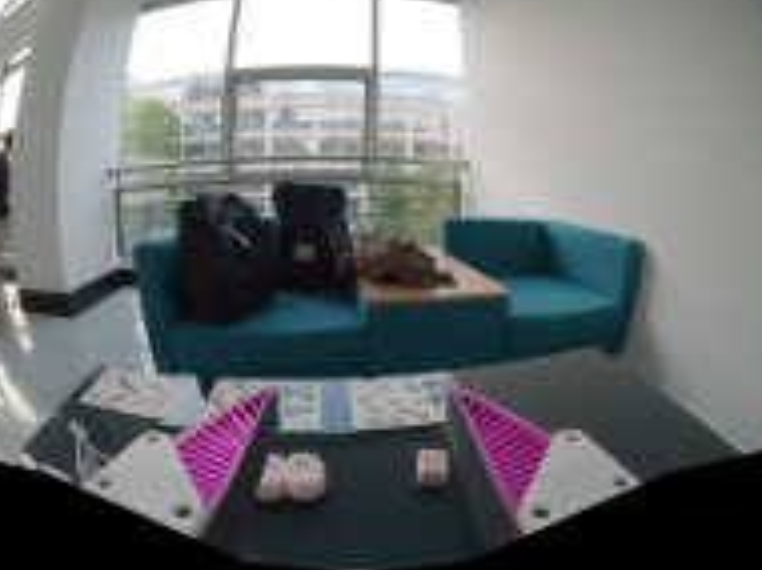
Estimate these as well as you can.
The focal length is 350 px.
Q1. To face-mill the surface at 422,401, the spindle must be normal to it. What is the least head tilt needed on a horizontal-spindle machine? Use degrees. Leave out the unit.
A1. 89

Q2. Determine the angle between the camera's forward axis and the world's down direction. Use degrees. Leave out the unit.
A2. 73

